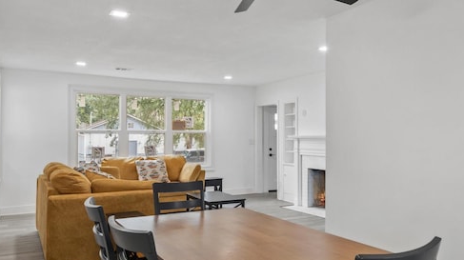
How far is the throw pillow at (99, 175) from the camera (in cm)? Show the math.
Opposite edges: (84, 174), (116, 178)
Physical size ~ 36.8 cm
Size in pixels = sqrt((116 - 84)**2 + (178 - 174)**2) = 32 px
Focal length ~ 400 px
Distance = focal length * physical size / size in pixels = 400 * 36.8 / 32 = 460.0 cm
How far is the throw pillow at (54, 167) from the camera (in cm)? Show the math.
Opposite edges: (43, 174), (66, 165)
Physical size ~ 30.8 cm
Size in pixels = sqrt((66 - 43)**2 + (174 - 165)**2) = 25 px
Distance = focal length * physical size / size in pixels = 400 * 30.8 / 25 = 492.8 cm
